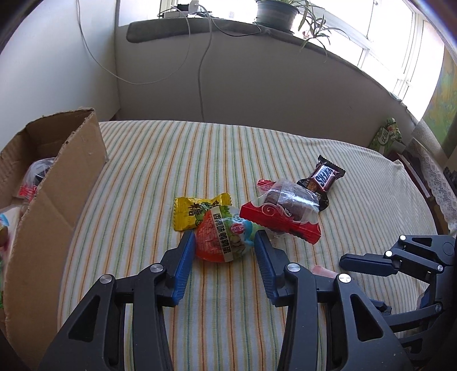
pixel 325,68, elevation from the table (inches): 4.2
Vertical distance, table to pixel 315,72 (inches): 3.1
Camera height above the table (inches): 4.9
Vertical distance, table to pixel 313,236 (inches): 1.5
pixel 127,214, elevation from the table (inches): 0.0
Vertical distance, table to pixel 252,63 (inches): 1.9
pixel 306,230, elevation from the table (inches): 1.5
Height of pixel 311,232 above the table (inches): 1.5
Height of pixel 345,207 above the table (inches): 0.0
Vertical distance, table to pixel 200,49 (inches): 2.9
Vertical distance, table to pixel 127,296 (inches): 1.5
